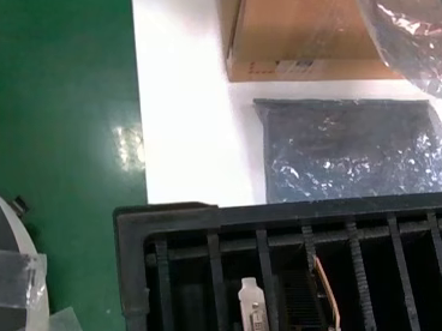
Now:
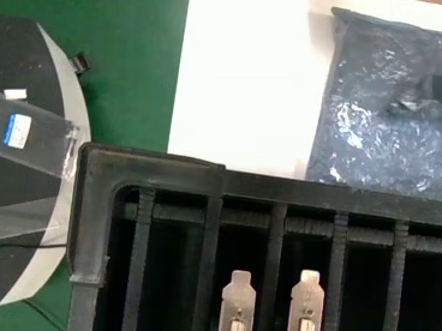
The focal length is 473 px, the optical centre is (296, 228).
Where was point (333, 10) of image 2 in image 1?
[254, 100]
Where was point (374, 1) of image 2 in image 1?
[281, 88]
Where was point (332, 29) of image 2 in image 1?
[256, 114]
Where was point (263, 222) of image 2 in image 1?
[251, 244]
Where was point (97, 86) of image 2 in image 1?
[38, 224]
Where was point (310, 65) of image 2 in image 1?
[245, 141]
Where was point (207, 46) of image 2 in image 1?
[163, 144]
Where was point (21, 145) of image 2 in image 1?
out of view
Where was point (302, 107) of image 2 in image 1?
[247, 173]
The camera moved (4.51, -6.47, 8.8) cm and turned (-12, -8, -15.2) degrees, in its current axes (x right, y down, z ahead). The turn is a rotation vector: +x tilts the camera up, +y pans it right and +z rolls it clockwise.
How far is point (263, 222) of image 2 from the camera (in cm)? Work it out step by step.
Match in image 1: (251, 244)
Lens distortion: small
Corrected for the turn = (251, 244) rotated by (12, 8, 15.2) degrees = (327, 141)
Shift in y = 141 - 222 = -81 px
Pixels from centre = 141 - 228 = -87 px
Depth = (focal length * move down - pixels from centre * move ahead) / shift = (473 * (-6.47) - (-87) * 8.8) / (-81) = (-3060.31 - (-765.6)) / (-81) = -2294.71 / (-81) = 28.3 cm
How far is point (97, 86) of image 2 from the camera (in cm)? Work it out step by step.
Match in image 1: (38, 224)
Lens distortion: small
Corrected for the turn = (38, 224) rotated by (12, 8, 15.2) degrees = (132, 70)
Shift in x = 132 - 97 = 35 px
Pixels from centre = 132 - 296 = -164 px
Depth = (focal length * move right - pixels from centre * move ahead) / shift = (473 * 4.51 - (-164) * 8.8) / 35 = (2133.23 - (-1443.2)) / 35 = 3576.43 / 35 = 102.2 cm
